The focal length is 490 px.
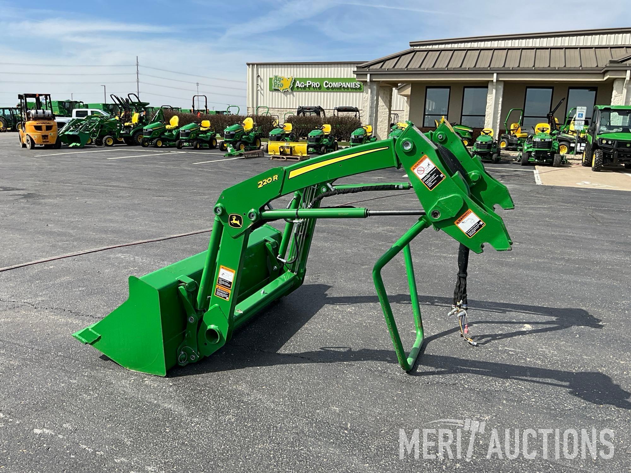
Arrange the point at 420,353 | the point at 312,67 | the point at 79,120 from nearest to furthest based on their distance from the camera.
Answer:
the point at 420,353 → the point at 79,120 → the point at 312,67

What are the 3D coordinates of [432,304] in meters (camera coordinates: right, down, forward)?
(1.14, 0.66, 4.81)

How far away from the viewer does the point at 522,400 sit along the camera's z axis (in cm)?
319

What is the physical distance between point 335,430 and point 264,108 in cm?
3186

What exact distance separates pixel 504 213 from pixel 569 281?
13.2 feet

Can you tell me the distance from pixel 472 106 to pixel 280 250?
24931mm

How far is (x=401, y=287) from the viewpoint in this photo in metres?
5.29

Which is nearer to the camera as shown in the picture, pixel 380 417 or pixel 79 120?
pixel 380 417

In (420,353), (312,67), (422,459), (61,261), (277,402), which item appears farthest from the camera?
(312,67)

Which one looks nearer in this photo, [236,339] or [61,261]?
[236,339]

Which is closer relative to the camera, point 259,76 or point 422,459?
point 422,459

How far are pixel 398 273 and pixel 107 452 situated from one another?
3811mm

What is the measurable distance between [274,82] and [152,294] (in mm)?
34781

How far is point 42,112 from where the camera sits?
23.0 metres

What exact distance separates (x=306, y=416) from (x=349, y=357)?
2.71 ft

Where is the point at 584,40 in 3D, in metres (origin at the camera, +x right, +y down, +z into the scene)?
(15.71, -11.46, 28.62)

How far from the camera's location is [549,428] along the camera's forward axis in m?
2.91

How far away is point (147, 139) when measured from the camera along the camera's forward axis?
2525 centimetres

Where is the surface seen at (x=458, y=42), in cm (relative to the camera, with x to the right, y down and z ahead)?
(917, -1245, 3150)

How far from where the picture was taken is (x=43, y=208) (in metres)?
9.16

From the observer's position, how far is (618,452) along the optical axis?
2.70 m

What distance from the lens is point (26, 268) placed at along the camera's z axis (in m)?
5.61

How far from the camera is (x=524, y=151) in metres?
19.1
